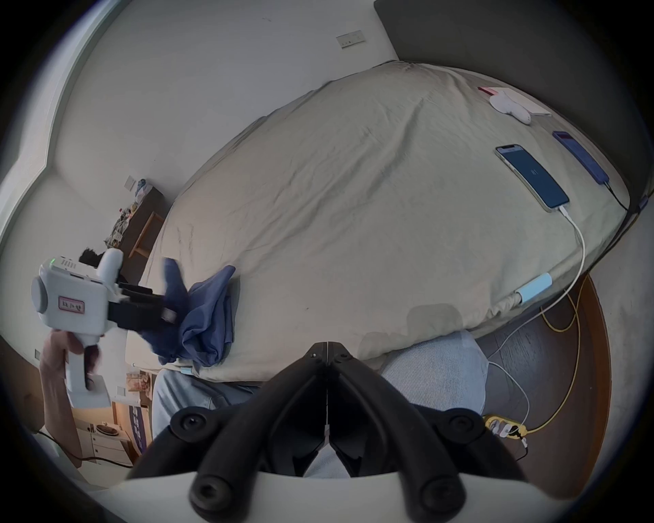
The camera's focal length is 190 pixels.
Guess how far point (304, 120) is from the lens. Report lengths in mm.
approx. 601 mm
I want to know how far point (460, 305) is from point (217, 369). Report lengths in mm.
approx. 337 mm
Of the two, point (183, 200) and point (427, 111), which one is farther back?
point (183, 200)
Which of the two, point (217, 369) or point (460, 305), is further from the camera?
point (217, 369)
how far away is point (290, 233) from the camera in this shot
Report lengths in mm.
approx. 312 mm
